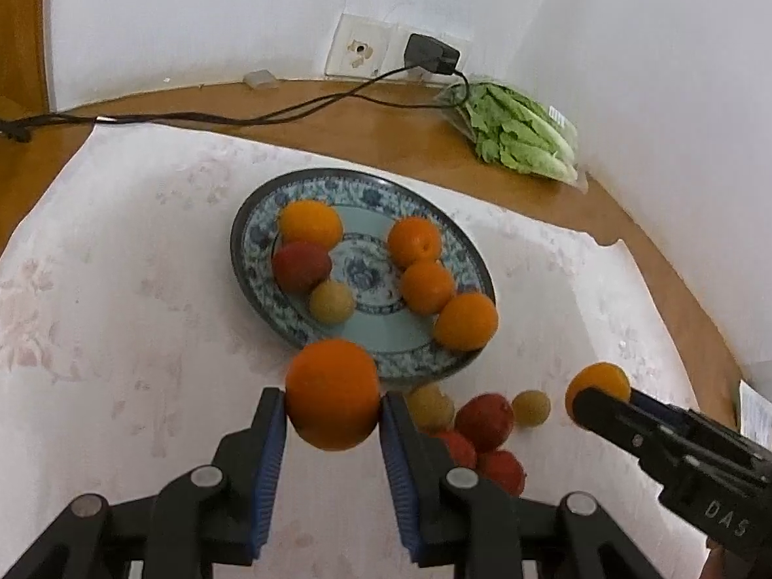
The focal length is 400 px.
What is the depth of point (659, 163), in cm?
46.3
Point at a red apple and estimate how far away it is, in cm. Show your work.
Pixel: (301, 265)
Endpoints: (271, 269), (330, 269)
Span in the image = 330 - 271 = 59 px
Real span: about 3.2 cm
Distance = focal length * real span / span in the image = 400 * 3.2 / 59 = 21.7 cm
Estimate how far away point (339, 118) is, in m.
0.404
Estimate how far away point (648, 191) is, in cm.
49.7
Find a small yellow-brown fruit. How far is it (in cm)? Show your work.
Pixel: (331, 301)
Endpoints: (316, 319), (347, 287)
Span in the image = sqrt((347 - 316)^2 + (319 - 287)^2) = 45 px
Real span: about 2.4 cm
Distance = focal length * real span / span in the image = 400 * 2.4 / 45 = 21.3 cm
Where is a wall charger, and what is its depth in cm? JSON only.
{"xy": [432, 53], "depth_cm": 44.7}
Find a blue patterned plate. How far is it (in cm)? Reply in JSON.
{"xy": [254, 217], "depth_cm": 24.9}
